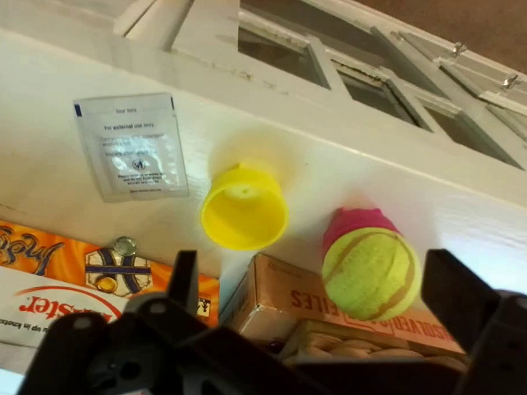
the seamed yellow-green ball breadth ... 6 cm
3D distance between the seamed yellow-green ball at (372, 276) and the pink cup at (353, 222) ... 4 cm
